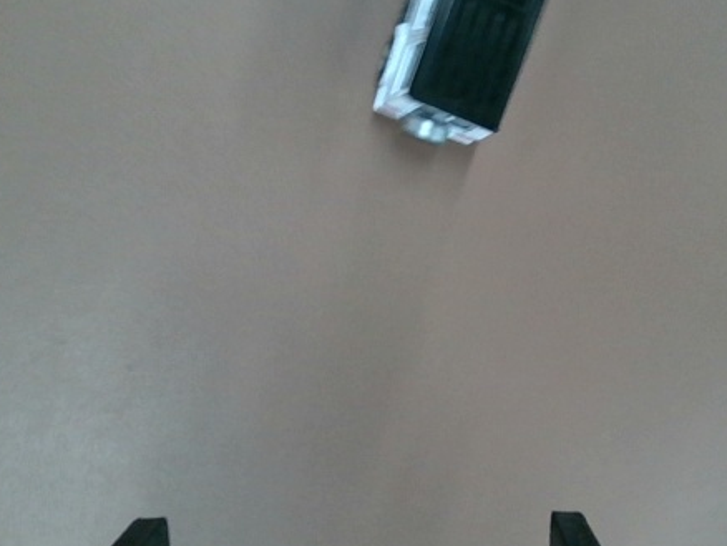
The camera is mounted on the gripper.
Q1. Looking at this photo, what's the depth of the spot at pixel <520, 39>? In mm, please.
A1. 258mm

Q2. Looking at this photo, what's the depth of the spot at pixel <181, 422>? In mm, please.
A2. 327mm

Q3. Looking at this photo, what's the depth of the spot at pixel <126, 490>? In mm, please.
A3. 332mm

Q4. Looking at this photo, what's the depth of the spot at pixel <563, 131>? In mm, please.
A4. 321mm

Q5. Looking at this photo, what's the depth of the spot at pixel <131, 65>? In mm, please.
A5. 281mm

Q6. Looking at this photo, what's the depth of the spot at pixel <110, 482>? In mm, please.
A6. 330mm

